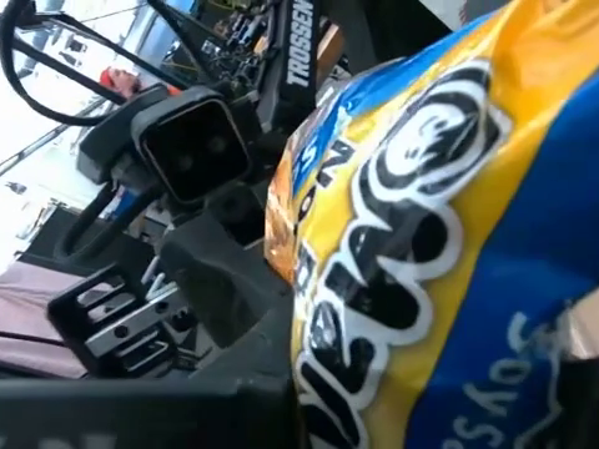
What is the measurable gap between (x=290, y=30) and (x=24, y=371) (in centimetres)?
43.7

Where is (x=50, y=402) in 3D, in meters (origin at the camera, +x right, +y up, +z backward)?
(-0.021, -0.015, -0.036)

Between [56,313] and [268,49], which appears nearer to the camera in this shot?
[56,313]

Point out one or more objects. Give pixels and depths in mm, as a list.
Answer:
- packet [428,225]: 55 mm

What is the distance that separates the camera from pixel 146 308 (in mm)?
199

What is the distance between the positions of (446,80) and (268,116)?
224 millimetres

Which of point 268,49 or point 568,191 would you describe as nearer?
point 568,191

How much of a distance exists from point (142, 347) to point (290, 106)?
184 millimetres

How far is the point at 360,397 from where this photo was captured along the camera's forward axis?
6.1cm

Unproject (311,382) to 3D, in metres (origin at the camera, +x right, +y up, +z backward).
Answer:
(0.002, -0.025, -0.064)

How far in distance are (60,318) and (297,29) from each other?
27.3 cm

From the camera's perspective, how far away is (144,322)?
19.8cm

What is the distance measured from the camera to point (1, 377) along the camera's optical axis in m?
0.423

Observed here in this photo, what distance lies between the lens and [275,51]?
322mm

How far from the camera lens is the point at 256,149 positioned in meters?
0.198

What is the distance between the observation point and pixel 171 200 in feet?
0.628

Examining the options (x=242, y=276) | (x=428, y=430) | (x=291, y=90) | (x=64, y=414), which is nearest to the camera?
(x=64, y=414)

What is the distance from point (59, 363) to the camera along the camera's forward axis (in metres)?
0.465
